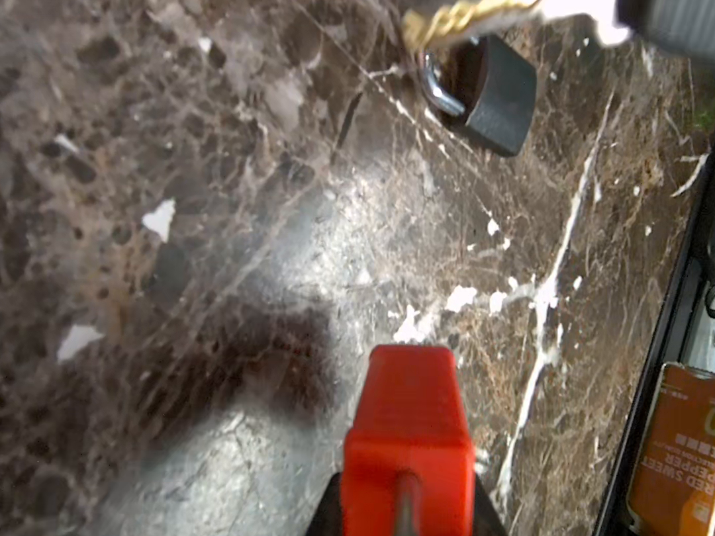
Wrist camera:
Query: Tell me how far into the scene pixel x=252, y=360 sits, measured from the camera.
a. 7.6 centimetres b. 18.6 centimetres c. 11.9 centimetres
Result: c
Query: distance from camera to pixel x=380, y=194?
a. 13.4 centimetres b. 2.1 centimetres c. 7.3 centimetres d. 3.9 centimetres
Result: a
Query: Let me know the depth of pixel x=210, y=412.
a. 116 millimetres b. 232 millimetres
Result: a
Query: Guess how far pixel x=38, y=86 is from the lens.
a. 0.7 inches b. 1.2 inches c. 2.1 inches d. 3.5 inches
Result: d
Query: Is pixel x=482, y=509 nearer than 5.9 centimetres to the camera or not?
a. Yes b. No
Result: b
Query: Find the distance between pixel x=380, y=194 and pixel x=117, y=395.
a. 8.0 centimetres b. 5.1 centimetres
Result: a
